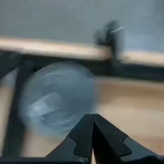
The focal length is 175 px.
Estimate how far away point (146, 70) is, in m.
0.236
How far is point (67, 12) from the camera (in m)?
1.008
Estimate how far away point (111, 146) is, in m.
0.066
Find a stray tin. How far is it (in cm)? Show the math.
Location: (56, 97)
Edges: (20, 99), (95, 97)
Size in the image = sqrt((95 - 20)^2 + (99 - 97)^2) = 75 px
Physical size: about 9.6 cm
Depth = focal length * physical size / size in the image = 175 * 9.6 / 75 = 22.4 cm
